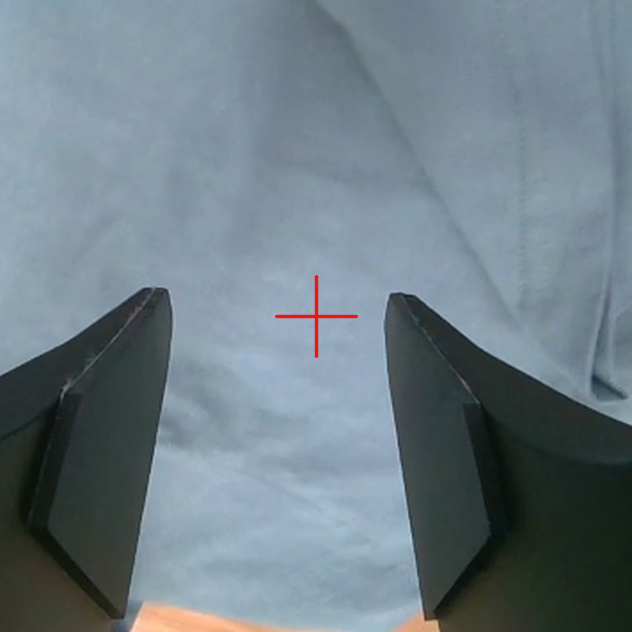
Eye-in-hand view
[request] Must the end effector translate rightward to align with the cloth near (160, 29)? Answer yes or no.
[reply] no
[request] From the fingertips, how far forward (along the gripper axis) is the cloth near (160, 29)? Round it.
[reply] In the gripper's forward direction, the gap from the tips to the cloth near (160, 29) measures 10 cm.
